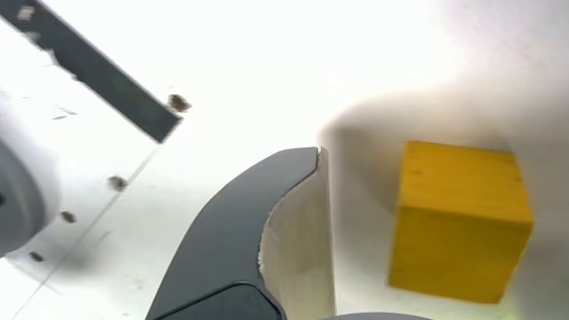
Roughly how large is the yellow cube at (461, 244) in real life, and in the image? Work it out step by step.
Physical size ≈ 5.3 cm
Edges: (455, 297), (473, 148)
Size in the image = sqrt((473 - 455)^2 + (297 - 148)^2) = 150 px
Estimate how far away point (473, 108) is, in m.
0.141
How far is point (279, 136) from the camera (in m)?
0.166
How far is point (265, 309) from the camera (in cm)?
6.9
